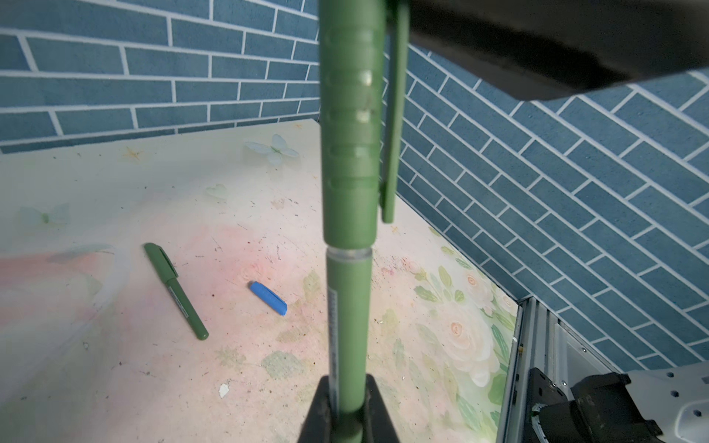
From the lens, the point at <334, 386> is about 7 cm away.
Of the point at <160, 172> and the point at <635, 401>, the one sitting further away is the point at <160, 172>.
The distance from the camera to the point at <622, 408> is 30 cm.
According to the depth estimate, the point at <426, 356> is 39 cm from the camera.
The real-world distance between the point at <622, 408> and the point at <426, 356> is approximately 23 cm.
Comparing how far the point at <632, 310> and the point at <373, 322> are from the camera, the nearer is the point at <373, 322>.
